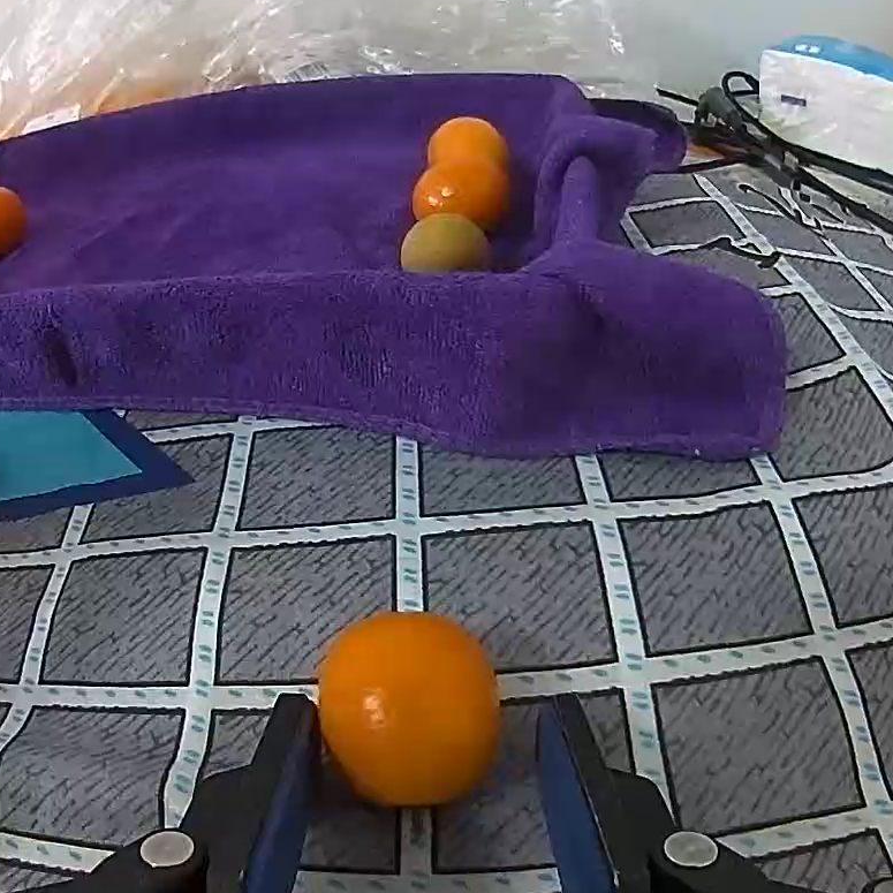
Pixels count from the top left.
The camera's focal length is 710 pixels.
Would cropping away the left half of this picture keep the part of the purple towel @ column 205, row 257 in view? Answer in JSON.
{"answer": "no"}
Would the horizontal pixel coordinate of the centre be smaller than that of the purple towel @ column 205, row 257? Answer in JSON.
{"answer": "no"}
